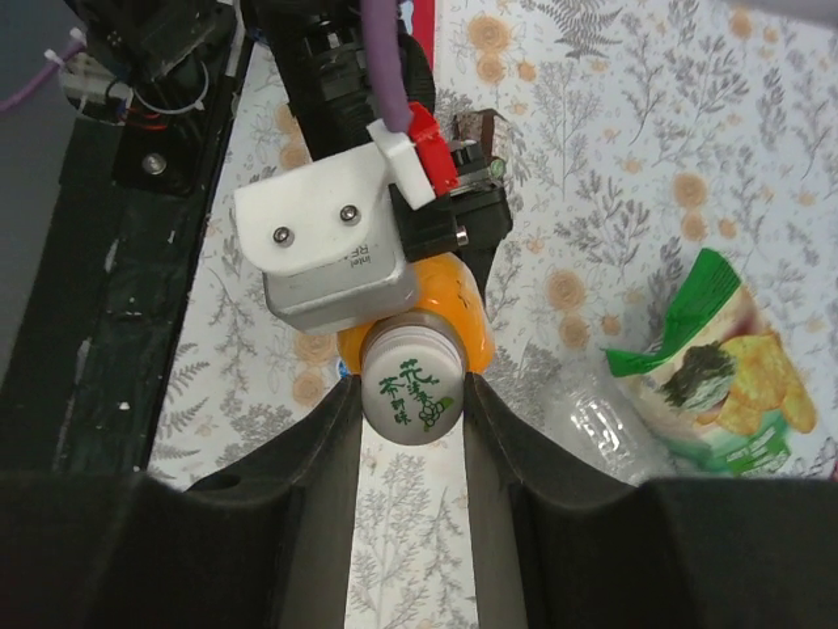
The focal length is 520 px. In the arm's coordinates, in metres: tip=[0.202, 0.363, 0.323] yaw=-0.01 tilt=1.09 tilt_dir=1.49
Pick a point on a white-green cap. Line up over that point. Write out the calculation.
White-green cap: at (411, 372)
Going straight down, the gripper lands at: (414, 386)
Gap right in the picture ≈ -0.001 m
Gap up in the picture ≈ 0.003 m
Picture right, in the arm's axes = (cos(yaw), sin(yaw)) = (cos(-0.01), sin(-0.01)) = (1.000, -0.010)
Picture up, in the arm's axes = (-sin(yaw), cos(yaw)) = (0.010, 1.000)
Move = gap right × picture right + gap up × picture up = -0.001 × (1.000, -0.010) + 0.003 × (0.010, 1.000) = (-0.001, 0.003) m
New position = tip + move = (0.202, 0.363) + (-0.001, 0.003) = (0.201, 0.366) m
Distance to move = √((-0.001)² + 0.003²) = 0.003 m
Lined up before moving (within 0.02 m)? 0.003 < 0.02, so yes
